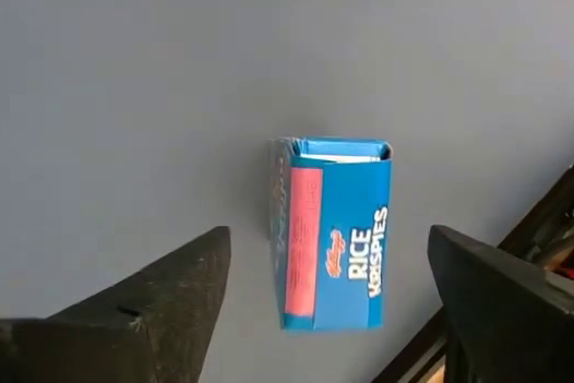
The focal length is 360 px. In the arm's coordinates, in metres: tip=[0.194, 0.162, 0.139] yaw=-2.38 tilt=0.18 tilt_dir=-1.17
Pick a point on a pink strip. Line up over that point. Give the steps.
Pink strip: at (308, 177)
Where the gripper would land: (328, 222)
Gap right in the picture ≈ -0.007 m
Gap up in the picture ≈ 0.017 m
Picture right, in the arm's axes = (cos(yaw), sin(yaw)) = (cos(-2.38), sin(-2.38)) = (-0.724, -0.690)
Picture up, in the arm's axes = (-sin(yaw), cos(yaw)) = (0.690, -0.724)
Move = gap right × picture right + gap up × picture up = -0.007 × (-0.724, -0.690) + 0.017 × (0.690, -0.724) = (0.017, -0.007) m
Target = tip + move = (0.194, 0.162) + (0.017, -0.007) = (0.211, 0.155) m
Distance to move = √(0.017² + (-0.007)²) = 0.018 m
Lined up before the move (within 0.02 m)? 0.018 < 0.02, so yes
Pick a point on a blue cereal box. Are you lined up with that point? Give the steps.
Blue cereal box: at (330, 170)
Where the gripper would land: (328, 222)
Gap right in the picture ≈ 0.000 m
Gap up in the picture ≈ 0.019 m
Picture right, in the arm's axes = (cos(yaw), sin(yaw)) = (cos(-2.38), sin(-2.38)) = (-0.724, -0.690)
Picture up, in the arm's axes = (-sin(yaw), cos(yaw)) = (0.690, -0.724)
Move = gap right × picture right + gap up × picture up = 0.000 × (-0.724, -0.690) + 0.019 × (0.690, -0.724) = (0.013, -0.014) m
Target = tip + move = (0.194, 0.162) + (0.013, -0.014) = (0.207, 0.148) m
Distance to move = √(0.013² + (-0.014)²) = 0.019 m
Lined up (within 0.02 m)? 0.019 < 0.02, so yes
